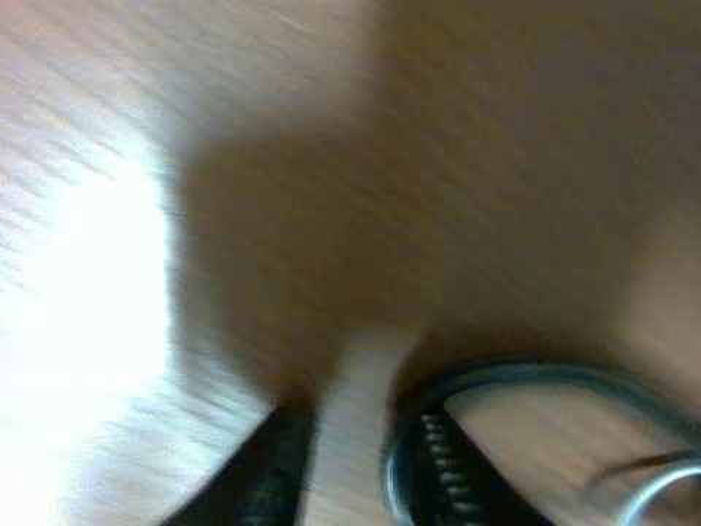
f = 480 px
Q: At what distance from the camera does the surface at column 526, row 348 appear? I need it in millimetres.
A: 93 mm
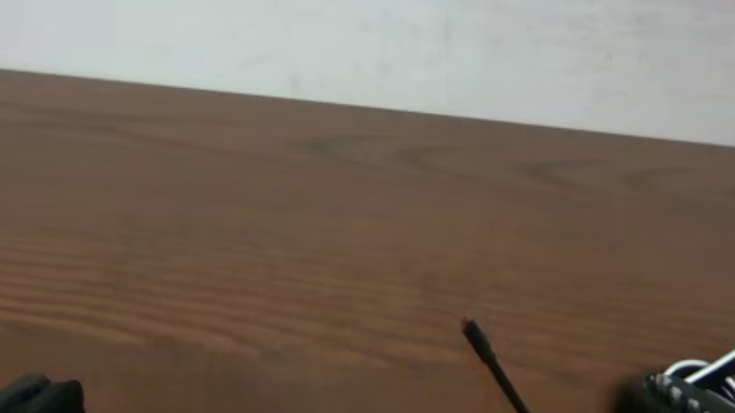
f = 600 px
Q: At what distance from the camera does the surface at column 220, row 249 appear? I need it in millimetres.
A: 384 mm
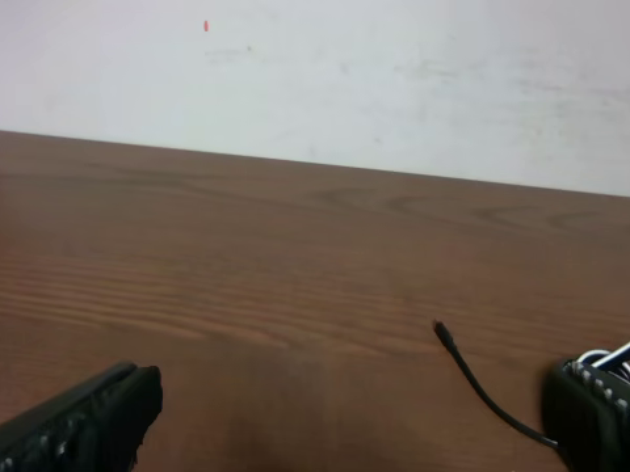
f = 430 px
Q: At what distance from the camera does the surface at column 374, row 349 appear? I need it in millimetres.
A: 317 mm
